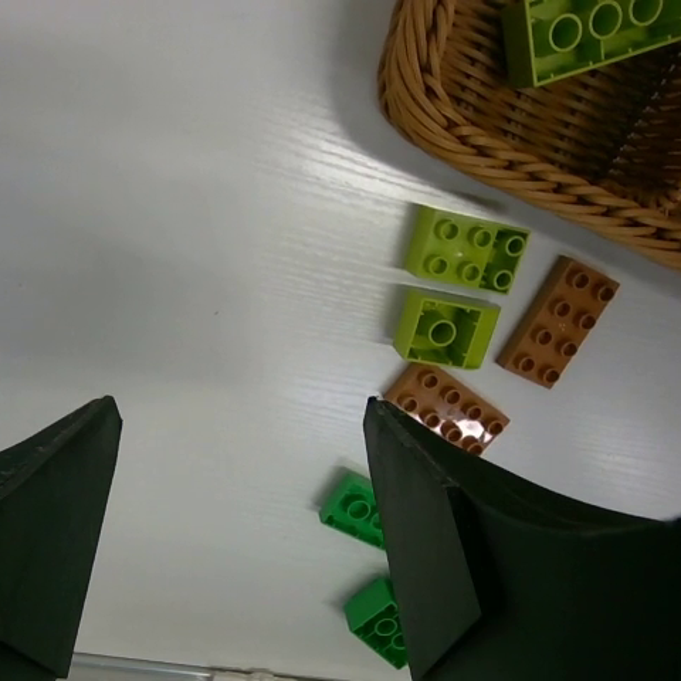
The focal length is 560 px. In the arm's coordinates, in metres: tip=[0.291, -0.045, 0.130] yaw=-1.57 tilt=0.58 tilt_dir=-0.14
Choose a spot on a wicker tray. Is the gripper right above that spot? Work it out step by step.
Wicker tray: pixel (607, 148)
Where the gripper would land: (225, 305)
Gap right in the image ≈ 0.175 m
Gap up in the image ≈ 0.072 m
Image right, in the arm's axes = (cos(yaw), sin(yaw)) = (cos(-1.57), sin(-1.57)) = (0.001, -1.000)
Image up, in the arm's axes = (-sin(yaw), cos(yaw)) = (1.000, 0.001)
Move = gap right × image right + gap up × image up = 0.175 × (0.001, -1.000) + 0.072 × (1.000, 0.001) = (0.072, -0.175) m
Goal = tip + move = (0.291, -0.045) + (0.072, -0.175) = (0.363, -0.220) m
Length of the move = √(0.072² + (-0.175)²) = 0.189 m
Lined up (within 0.02 m)? 0.189 ≥ 0.02, so no
